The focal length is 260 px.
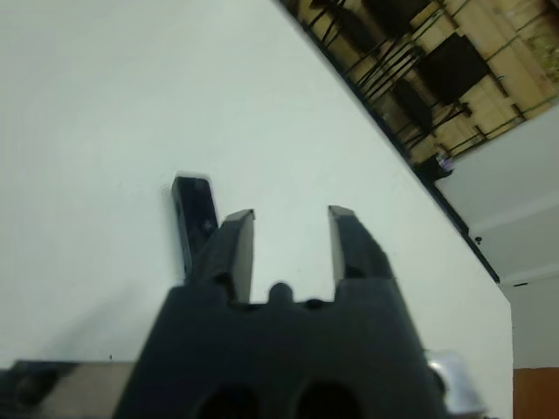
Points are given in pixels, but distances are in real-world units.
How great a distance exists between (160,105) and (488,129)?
9.474ft

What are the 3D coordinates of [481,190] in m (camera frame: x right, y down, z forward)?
(1.784, -0.307, 2.381)

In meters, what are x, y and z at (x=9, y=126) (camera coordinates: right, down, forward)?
(-0.181, -0.064, 0.161)

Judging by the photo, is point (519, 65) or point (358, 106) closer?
point (358, 106)

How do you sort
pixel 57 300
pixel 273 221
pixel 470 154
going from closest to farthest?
pixel 57 300, pixel 273 221, pixel 470 154

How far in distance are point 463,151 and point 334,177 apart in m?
2.715

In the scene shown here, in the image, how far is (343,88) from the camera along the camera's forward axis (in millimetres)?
496

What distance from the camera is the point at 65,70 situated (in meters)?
0.199

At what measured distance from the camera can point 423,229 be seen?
0.455m

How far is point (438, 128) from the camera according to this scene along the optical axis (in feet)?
8.128

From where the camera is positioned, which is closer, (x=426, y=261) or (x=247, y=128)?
(x=247, y=128)

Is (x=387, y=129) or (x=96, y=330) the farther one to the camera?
(x=387, y=129)

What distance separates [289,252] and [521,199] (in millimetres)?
2815

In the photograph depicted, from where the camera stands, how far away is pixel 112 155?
193mm

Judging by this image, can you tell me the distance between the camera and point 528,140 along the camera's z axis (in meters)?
2.057

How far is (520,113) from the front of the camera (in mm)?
2114

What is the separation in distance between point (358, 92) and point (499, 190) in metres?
1.555

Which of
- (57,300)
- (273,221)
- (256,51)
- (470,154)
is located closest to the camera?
(57,300)

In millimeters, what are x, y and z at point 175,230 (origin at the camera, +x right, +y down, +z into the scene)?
(-86, 5, 198)

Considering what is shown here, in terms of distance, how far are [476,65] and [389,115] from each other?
72.9cm

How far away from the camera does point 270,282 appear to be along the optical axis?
9.00 inches

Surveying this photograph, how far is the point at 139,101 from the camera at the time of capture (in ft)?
0.741

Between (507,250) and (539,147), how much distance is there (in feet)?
3.092
